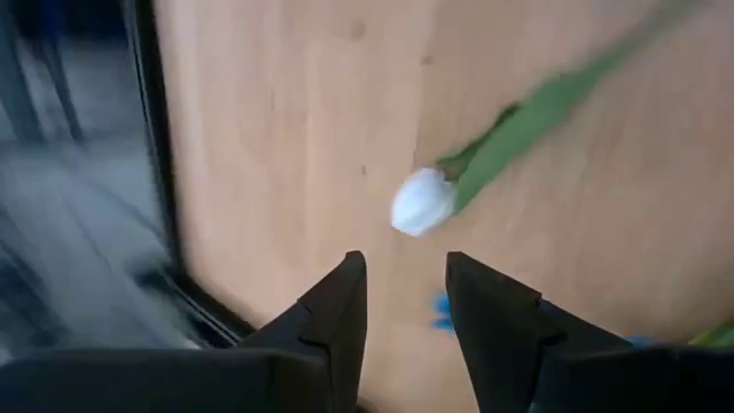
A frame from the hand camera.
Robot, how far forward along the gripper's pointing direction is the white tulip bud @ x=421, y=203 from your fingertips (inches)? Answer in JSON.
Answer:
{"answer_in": 5}
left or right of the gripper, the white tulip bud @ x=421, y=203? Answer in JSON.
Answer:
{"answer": "right"}
